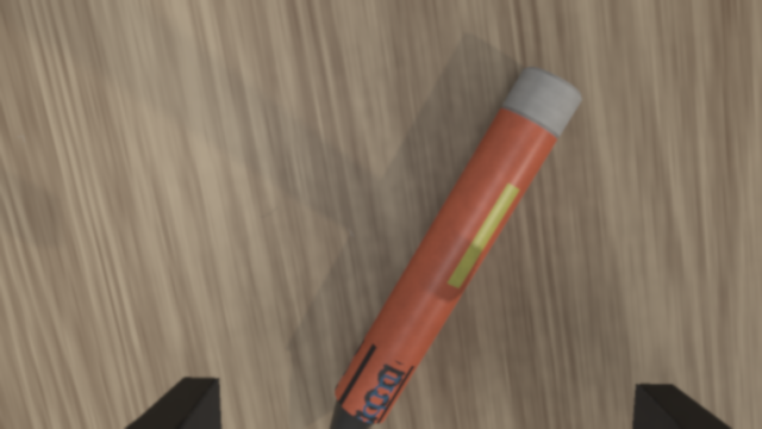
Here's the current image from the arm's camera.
Should the jaws be shifted right to match up with the spot at (607, 221)?
A: No B: Yes
B
Should the jaws be shifted right to match up with the spot at (554, 292)?
A: No B: Yes
B
Estimate how much forward motion is left before the fingertips draw even with the marker.
A: 0.014 metres B: 0.031 metres
B
From the tips of the fingers, how far is it to the spot at (433, 400)?
A: 0.055 metres B: 0.098 metres
A
Sideways, where's the marker compared to the fingertips?
Right: 0.009 metres
